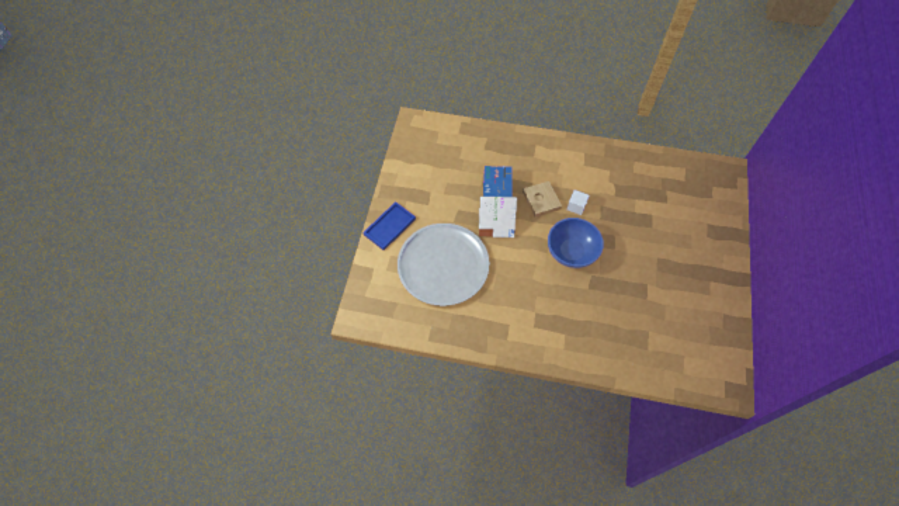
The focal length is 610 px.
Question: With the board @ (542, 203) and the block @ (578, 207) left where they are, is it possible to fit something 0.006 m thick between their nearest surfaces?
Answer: yes

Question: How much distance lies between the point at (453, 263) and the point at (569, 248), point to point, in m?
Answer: 0.236

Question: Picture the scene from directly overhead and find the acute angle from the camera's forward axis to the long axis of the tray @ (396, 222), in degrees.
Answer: 42

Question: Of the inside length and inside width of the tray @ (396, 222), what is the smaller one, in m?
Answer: 0.047

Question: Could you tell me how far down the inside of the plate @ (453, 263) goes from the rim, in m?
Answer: 0.011

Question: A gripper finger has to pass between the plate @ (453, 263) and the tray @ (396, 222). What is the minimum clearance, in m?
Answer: 0.023

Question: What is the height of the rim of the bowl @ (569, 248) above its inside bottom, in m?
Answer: 0.034

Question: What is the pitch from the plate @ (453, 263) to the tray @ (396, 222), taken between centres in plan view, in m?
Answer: 0.141

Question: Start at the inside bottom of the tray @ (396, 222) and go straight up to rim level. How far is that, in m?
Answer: 0.008

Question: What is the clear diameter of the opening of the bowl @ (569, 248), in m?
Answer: 0.100

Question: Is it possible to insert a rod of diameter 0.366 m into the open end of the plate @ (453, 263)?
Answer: no

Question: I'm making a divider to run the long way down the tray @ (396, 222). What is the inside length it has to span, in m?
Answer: 0.088

